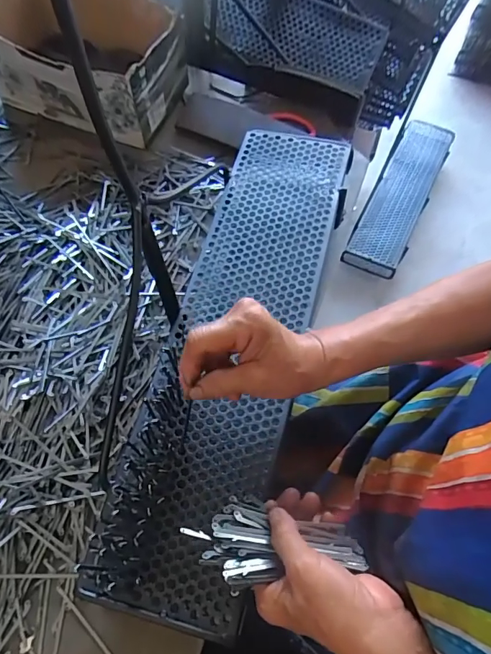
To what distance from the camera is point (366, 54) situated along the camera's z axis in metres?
0.835

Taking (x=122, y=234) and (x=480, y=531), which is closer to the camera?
(x=480, y=531)

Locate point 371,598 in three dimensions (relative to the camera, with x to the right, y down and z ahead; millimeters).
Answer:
(83, 180, 266)

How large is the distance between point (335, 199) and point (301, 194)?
0.141ft

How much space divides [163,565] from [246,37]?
0.849m

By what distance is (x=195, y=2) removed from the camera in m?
0.798

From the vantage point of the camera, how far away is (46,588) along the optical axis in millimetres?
395

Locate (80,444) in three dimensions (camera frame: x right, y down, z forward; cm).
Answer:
(-17.9, 12.9, 44.2)

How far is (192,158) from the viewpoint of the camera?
0.726 m

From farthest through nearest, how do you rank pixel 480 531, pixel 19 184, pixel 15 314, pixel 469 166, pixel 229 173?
1. pixel 469 166
2. pixel 19 184
3. pixel 229 173
4. pixel 15 314
5. pixel 480 531

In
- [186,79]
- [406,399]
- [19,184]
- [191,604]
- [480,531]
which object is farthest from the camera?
[186,79]

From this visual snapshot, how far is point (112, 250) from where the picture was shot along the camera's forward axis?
600 mm

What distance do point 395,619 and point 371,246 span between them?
3.629 feet

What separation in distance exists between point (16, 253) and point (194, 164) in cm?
30.2

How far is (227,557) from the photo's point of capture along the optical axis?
299 mm

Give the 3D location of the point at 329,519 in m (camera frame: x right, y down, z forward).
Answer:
(0.068, 0.160, 0.338)

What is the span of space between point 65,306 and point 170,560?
13.49 inches

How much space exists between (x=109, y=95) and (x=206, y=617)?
0.680 meters

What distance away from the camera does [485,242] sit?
138.3cm

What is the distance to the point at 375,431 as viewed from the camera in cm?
46.9

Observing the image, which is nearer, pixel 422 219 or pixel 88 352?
pixel 88 352

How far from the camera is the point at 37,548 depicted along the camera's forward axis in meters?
0.399

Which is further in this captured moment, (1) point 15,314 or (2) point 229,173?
(2) point 229,173
